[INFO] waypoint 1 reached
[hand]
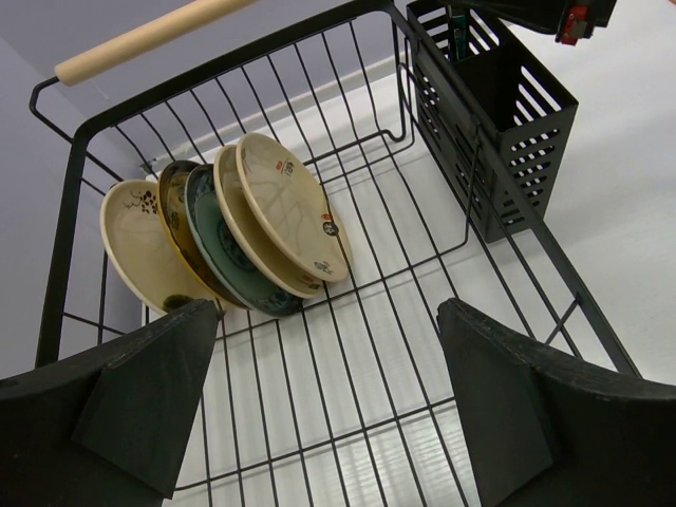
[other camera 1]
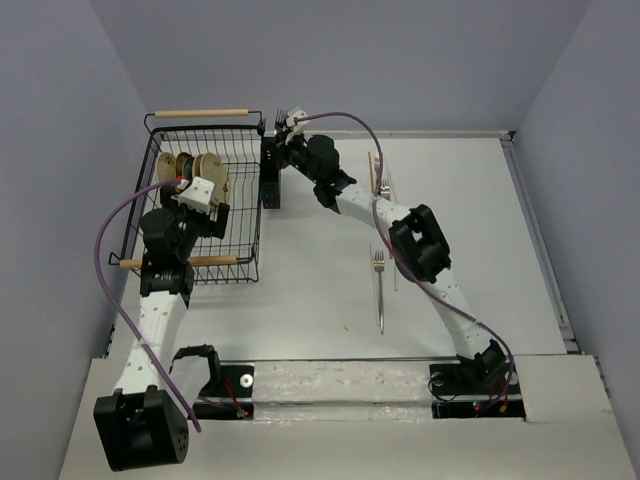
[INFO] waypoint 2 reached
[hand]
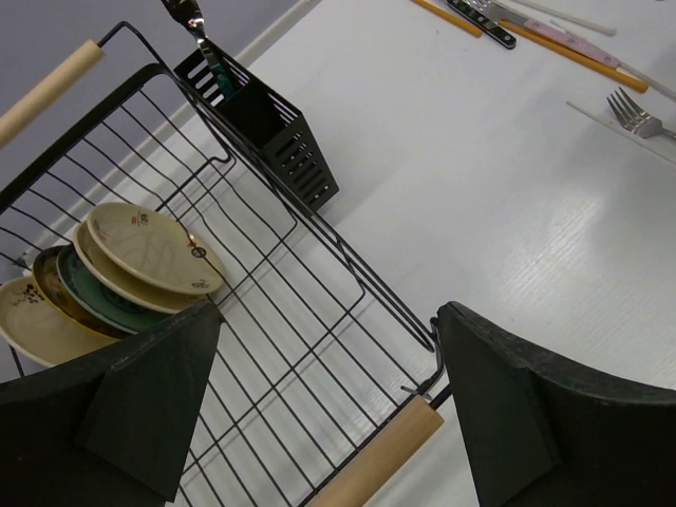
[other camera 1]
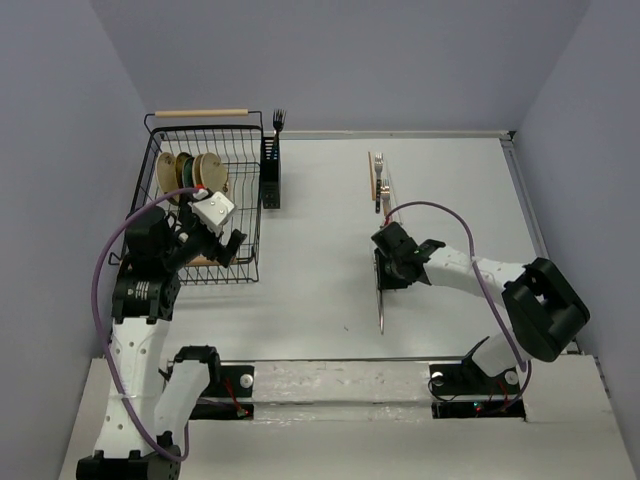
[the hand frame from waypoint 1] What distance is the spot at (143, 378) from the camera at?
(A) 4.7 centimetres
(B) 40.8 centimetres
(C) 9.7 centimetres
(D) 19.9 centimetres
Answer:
(C)
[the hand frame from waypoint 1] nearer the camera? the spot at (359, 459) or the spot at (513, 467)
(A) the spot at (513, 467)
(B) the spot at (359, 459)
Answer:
(A)
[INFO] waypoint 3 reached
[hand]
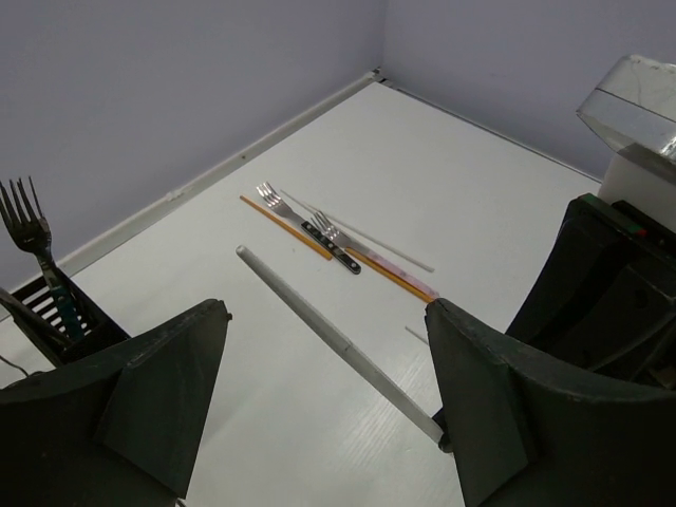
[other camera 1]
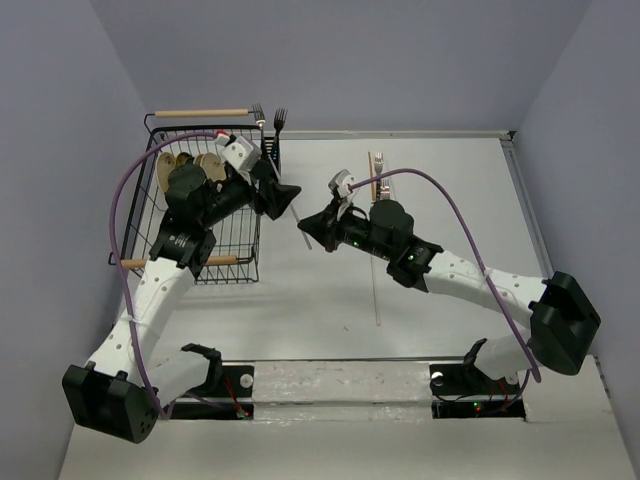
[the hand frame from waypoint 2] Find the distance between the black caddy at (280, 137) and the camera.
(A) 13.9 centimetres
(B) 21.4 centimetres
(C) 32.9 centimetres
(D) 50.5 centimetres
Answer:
(C)
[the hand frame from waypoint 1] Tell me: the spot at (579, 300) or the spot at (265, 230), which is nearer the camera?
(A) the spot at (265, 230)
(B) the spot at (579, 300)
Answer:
(B)
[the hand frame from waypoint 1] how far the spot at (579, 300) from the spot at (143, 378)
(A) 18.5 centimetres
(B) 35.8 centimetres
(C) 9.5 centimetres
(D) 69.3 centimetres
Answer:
(A)
